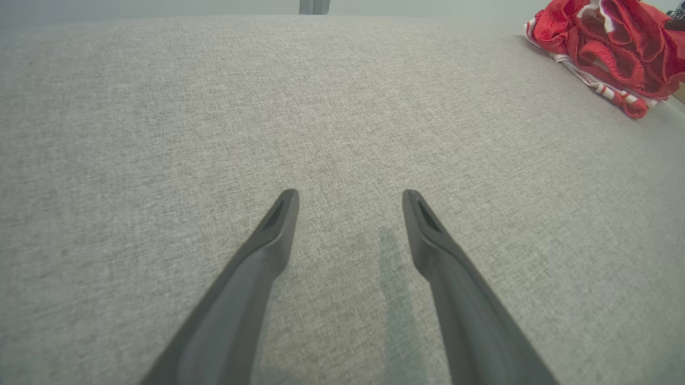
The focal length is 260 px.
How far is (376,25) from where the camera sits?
0.282m

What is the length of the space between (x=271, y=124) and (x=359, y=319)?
110mm

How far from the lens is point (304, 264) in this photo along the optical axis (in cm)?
10.7

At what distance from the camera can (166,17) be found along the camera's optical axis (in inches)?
8.59

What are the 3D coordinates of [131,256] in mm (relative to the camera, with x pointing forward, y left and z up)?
(95, 80, -28)

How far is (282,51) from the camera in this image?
7.96 inches

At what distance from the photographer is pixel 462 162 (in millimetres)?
160

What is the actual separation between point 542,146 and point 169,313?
24.3cm

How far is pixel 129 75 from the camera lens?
6.03 inches

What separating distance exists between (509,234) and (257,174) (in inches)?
5.30

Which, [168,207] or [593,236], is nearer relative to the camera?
[168,207]

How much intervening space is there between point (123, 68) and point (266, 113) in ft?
0.319

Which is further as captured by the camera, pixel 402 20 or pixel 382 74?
pixel 402 20

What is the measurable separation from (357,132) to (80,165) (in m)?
0.138

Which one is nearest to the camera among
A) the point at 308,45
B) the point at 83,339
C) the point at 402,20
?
the point at 83,339

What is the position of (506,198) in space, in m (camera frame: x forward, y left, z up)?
(0.151, -0.096, -0.009)

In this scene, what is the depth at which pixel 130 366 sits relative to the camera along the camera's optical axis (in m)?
0.078

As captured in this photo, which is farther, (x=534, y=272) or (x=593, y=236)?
(x=593, y=236)

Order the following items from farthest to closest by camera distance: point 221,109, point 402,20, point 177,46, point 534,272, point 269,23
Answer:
point 402,20 → point 269,23 → point 177,46 → point 221,109 → point 534,272

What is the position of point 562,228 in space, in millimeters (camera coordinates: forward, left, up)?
(148, -128, -27)

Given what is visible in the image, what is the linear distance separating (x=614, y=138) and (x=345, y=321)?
296 mm

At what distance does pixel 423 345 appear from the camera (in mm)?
99

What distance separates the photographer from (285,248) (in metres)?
0.084
